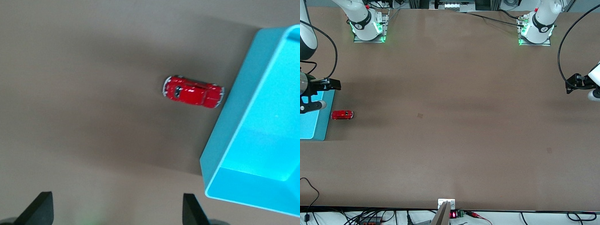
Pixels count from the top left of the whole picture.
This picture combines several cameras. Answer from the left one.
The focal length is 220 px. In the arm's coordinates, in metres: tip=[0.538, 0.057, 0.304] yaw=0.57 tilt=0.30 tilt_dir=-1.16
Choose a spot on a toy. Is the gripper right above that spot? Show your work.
Toy: pixel (192, 92)
Going straight down, the gripper lands at: (134, 87)
Gap right in the picture ~ 0.108 m
Gap up in the picture ~ 0.001 m
Picture right, in the arm's axes = (cos(yaw), sin(yaw)) = (cos(0.57), sin(0.57)) = (0.842, 0.540)
Picture up, in the arm's axes = (-sin(yaw), cos(yaw)) = (-0.540, 0.842)
Move = gap right * picture right + gap up * picture up = 0.108 * (0.842, 0.540) + 0.001 * (-0.540, 0.842) = (0.090, 0.059) m
New position = tip + move = (0.538, 0.057) + (0.090, 0.059) = (0.628, 0.116) m
Distance to move = sqrt(0.090**2 + 0.059**2) = 0.108 m
Lined up (within 0.02 m)? 0.108 >= 0.02, so no
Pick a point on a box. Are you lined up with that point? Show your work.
Box: pixel (269, 146)
Going straight down, the gripper lands at: (134, 87)
Gap right in the picture ~ 0.298 m
Gap up in the picture ~ -0.133 m
Picture right, in the arm's axes = (cos(yaw), sin(yaw)) = (cos(0.57), sin(0.57)) = (0.842, 0.540)
Picture up, in the arm's axes = (-sin(yaw), cos(yaw)) = (-0.540, 0.842)
Move = gap right * picture right + gap up * picture up = 0.298 * (0.842, 0.540) + (-0.133) * (-0.540, 0.842) = (0.323, 0.049) m
New position = tip + move = (0.538, 0.057) + (0.323, 0.049) = (0.861, 0.106) m
Distance to move = sqrt(0.323**2 + 0.049**2) = 0.327 m
Lined up (within 0.02 m)? 0.327 >= 0.02, so no
